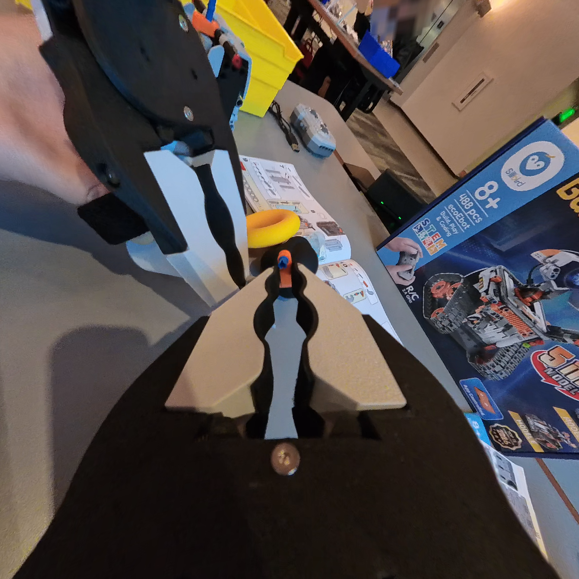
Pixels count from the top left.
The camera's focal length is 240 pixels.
**Work out which of pixel (67, 55) and pixel (112, 543) is closer to the camera. Reply in plain English.**
Pixel (112, 543) is closer.

**Determine the additional camera distance of pixel (314, 19) over pixel (377, 57). A rough figure will do. Reply in plain English.**
by 0.3 m

**Give the range difference of pixel (311, 66) relative to pixel (364, 5). A rough figure will do. Reply in plain English.**
0.6 m, approximately.

**How far is pixel (498, 191) from me, looking through this camera? A rough figure will do. Reply in plain English.**
0.3 m, roughly.

**Give me the direct distance from pixel (377, 57) to pixel (67, 55). A rough figure will do. Reply in plain English.**
Approximately 2.4 m.

